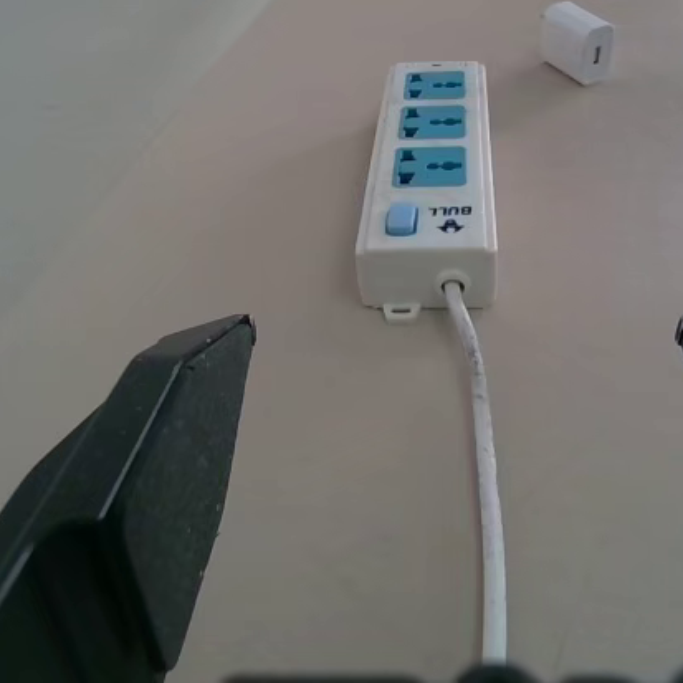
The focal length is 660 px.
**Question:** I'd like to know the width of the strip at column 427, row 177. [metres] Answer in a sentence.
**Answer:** That'd be about 0.054 m.

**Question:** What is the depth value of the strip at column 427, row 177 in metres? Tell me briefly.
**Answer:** Approximately 0.281 m.

